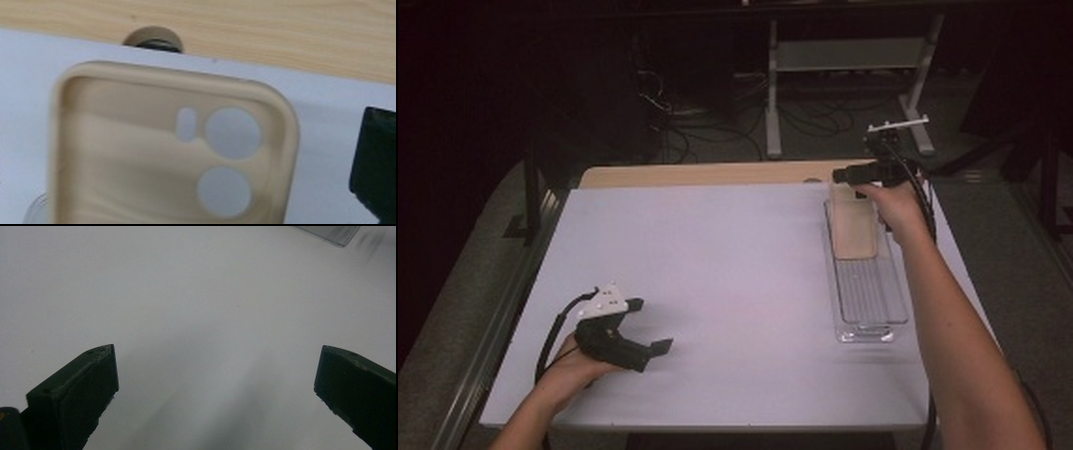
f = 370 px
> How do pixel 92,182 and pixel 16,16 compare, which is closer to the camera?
pixel 92,182
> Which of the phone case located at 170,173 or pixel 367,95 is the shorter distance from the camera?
phone case located at 170,173
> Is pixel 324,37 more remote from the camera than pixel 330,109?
Yes.
